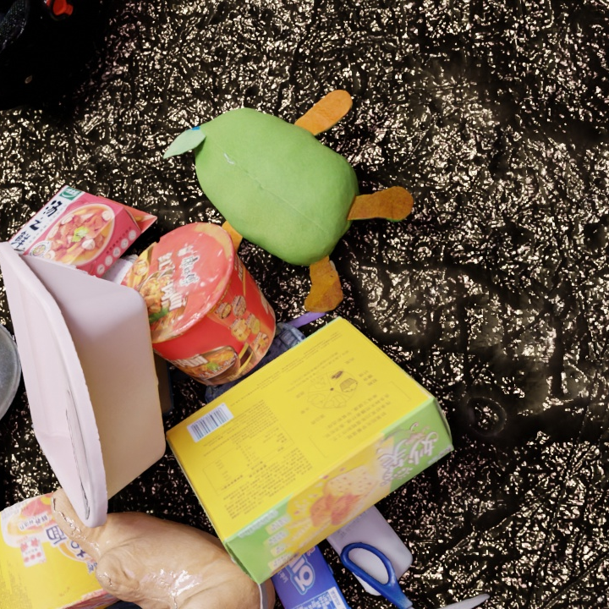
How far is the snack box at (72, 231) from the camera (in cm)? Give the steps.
Endpoints: (8, 242), (155, 217)
True span ≈ 15.6 cm
Span in pixels = √((155 - 8)² + (242 - 217)²) = 149 px
Focal length ≈ 780 px
Distance = focal length · true span / span in pixels = 780 · 15.6 / 149 = 81.7 cm
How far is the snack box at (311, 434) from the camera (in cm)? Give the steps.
Endpoints: (213, 528), (420, 384)
True span ≈ 22.6 cm
Span in pixels = √((420 - 213)² + (528 - 384)²) = 252 px
Distance = focal length · true span / span in pixels = 780 · 22.6 / 252 = 70.0 cm
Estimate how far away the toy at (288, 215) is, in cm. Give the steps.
Endpoints: (194, 127), (333, 309)
True span ≈ 23.3 cm
Span in pixels = √((333 - 194)² + (309 - 127)²) = 229 px
Distance = focal length · true span / span in pixels = 780 · 23.3 / 229 = 79.4 cm
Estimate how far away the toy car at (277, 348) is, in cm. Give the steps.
Endpoints: (204, 396), (302, 331)
True span ≈ 11.8 cm
Span in pixels = √((302 - 204)² + (396 - 331)²) = 118 px
Distance = focal length · true span / span in pixels = 780 · 11.8 / 118 = 78.0 cm
